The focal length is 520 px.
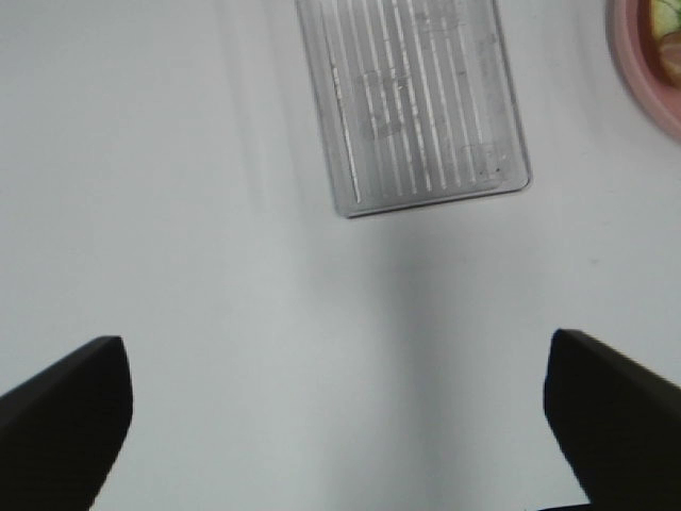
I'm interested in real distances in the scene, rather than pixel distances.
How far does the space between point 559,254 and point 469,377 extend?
0.369ft

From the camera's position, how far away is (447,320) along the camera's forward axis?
394 mm

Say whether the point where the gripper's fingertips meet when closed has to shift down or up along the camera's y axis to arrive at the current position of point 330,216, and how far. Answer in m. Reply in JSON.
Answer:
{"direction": "up", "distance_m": 0.044}

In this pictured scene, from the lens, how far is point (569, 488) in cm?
38.5

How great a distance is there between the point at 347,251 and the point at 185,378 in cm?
15.6

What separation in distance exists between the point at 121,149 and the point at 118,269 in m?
0.093

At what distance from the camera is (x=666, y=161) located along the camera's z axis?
0.391 metres

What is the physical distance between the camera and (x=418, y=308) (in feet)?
1.297

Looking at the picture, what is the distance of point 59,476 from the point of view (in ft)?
0.301

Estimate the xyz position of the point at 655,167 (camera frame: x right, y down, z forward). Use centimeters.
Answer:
(23.4, -4.8, 39.1)

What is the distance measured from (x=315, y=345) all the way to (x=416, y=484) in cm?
12.5

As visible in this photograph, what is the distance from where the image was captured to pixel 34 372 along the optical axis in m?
0.407

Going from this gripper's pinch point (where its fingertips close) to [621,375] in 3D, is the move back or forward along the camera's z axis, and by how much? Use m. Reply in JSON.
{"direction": "back", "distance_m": 0.026}

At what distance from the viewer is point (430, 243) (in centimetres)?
39.7

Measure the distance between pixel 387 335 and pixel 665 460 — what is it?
31.6cm

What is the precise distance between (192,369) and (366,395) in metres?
0.134

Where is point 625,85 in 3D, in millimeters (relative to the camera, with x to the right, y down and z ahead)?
(214, -109, 395)

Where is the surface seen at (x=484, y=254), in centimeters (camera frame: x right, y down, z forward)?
(11.0, 1.7, 39.5)

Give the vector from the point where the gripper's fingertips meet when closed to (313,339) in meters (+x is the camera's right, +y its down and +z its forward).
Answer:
(-0.019, 0.049, 0.277)

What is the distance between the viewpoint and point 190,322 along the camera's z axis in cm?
40.3

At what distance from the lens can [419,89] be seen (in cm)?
40.2

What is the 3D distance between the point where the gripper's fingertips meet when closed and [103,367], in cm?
4.9
